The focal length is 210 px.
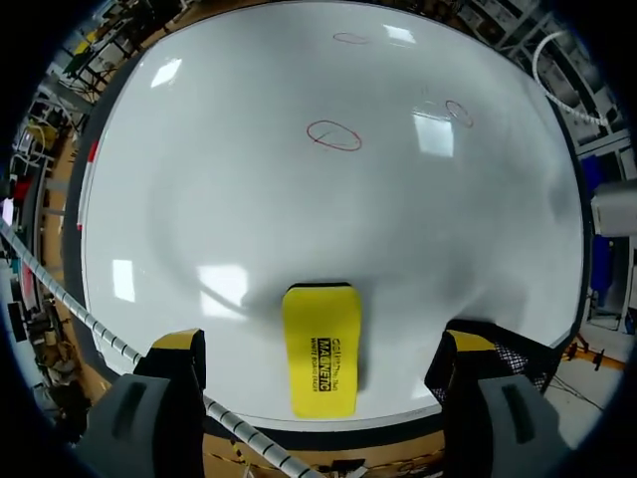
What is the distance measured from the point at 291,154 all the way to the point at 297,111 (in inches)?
1.77

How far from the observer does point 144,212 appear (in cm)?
14.8

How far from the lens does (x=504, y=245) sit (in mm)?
156

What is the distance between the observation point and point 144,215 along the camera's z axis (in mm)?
148

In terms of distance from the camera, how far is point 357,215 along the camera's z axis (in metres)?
0.153

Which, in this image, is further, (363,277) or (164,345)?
(363,277)

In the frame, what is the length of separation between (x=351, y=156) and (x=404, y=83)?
0.380 ft

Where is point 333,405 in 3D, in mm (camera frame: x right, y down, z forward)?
(8, 120, 122)

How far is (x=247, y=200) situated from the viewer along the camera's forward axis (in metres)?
0.151

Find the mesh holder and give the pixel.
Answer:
(511,352)

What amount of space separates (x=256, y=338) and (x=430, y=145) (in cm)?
22.1

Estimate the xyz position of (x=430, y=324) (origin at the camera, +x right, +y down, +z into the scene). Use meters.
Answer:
(0.091, 0.068, 0.152)

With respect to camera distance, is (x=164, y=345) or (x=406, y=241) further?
(x=406, y=241)

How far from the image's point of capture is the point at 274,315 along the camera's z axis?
14.9 cm

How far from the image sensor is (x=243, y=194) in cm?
15.1

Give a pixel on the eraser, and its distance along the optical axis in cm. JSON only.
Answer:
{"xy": [318, 350], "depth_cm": 12.4}

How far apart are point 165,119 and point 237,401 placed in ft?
0.998

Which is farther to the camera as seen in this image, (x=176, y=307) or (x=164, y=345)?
(x=176, y=307)

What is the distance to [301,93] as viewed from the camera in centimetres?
15.5
